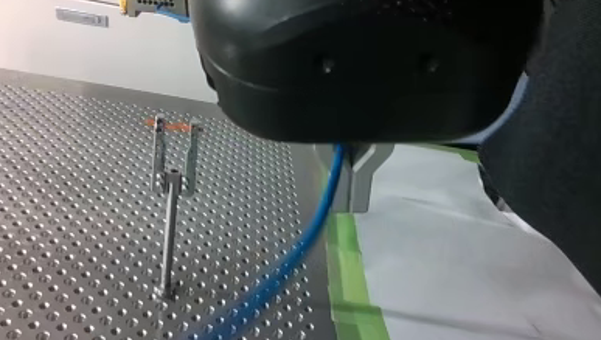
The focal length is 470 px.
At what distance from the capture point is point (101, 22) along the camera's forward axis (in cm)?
117.3

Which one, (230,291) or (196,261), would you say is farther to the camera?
(196,261)

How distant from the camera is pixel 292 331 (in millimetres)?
412

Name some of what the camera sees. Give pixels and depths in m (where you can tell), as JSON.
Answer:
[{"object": "clip", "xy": [170, 199], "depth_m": 0.378}, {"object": "blue cable", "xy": [328, 202]}]

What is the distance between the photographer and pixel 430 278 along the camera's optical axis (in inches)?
20.60

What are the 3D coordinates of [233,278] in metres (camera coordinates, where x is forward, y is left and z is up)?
(0.458, 0.065, -0.105)

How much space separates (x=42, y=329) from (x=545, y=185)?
0.67 m

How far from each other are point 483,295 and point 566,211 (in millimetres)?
245

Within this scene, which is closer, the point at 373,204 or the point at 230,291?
the point at 230,291

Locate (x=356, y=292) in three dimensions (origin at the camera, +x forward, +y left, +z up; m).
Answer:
(0.473, -0.056, -0.124)

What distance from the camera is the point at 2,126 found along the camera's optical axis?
2.017ft

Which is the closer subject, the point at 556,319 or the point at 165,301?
the point at 165,301

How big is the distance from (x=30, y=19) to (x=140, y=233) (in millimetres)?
930

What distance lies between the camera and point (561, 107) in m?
0.69

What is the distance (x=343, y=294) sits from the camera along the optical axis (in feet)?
1.53

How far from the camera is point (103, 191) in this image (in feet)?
1.76

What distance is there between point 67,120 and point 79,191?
0.18m

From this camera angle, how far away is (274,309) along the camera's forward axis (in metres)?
0.43
